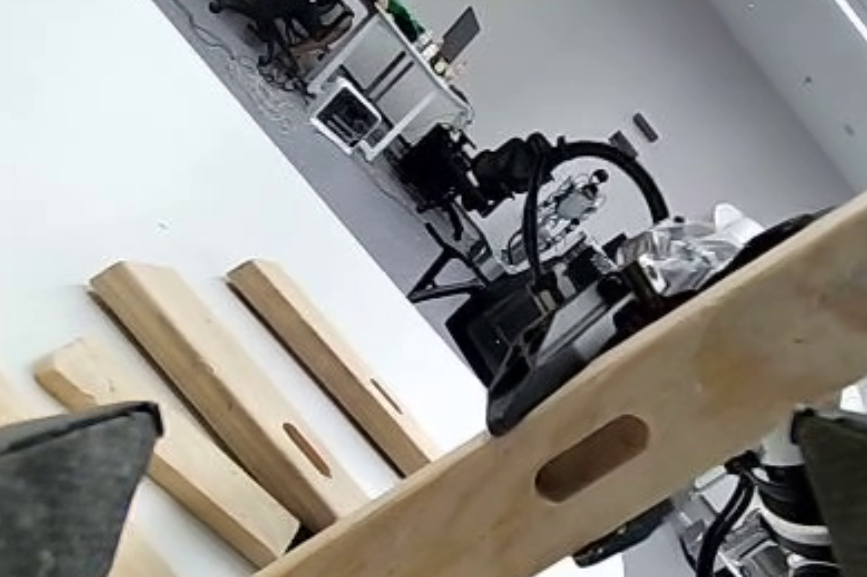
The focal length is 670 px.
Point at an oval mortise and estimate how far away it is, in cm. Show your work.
Location: (620, 439)
Edges: (539, 493), (646, 423)
Apparent size = sqrt((646 - 539)^2 + (493 - 423)^2) = 128 px
Actual size ≈ 3.3 cm
Distance = focal length * actual size / apparent size = 670 * 3.3 / 128 = 17.3 cm
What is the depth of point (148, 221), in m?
0.364
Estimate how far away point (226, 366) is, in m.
0.302
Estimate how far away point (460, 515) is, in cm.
17.7
